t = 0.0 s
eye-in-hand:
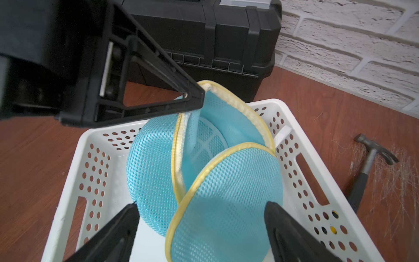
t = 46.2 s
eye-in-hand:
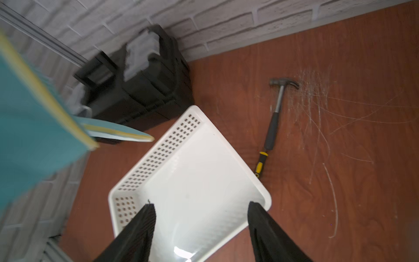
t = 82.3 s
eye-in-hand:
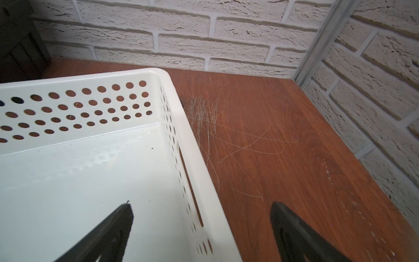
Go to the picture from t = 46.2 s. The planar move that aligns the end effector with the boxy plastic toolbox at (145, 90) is 0.141 m to the left and 0.005 m up.
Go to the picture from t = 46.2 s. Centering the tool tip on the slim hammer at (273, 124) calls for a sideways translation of 0.156 m to the right.
